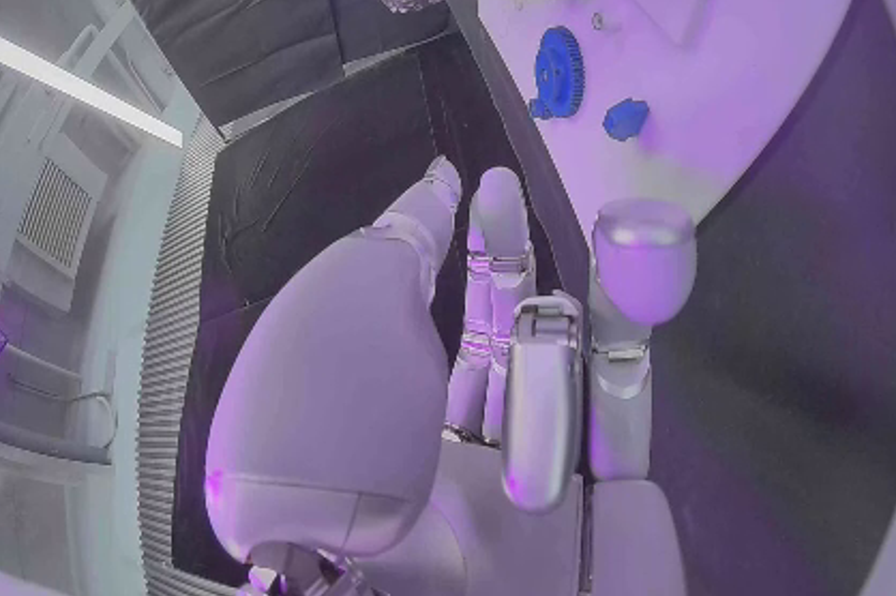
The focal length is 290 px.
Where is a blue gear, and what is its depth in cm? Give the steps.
Pixel: (558, 65)
Endpoints: (554, 116), (566, 28)
Span in the image = √((566 - 554)² + (116 - 28)²) = 89 px
Physical span ≈ 5.8 cm
Depth = focal length · physical span / span in the image = 290 · 5.8 / 89 = 18.9 cm
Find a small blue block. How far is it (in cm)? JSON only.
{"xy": [622, 121], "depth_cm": 13.1}
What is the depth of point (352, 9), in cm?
104.1
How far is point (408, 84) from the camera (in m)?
1.155
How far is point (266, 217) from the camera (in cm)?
111.1
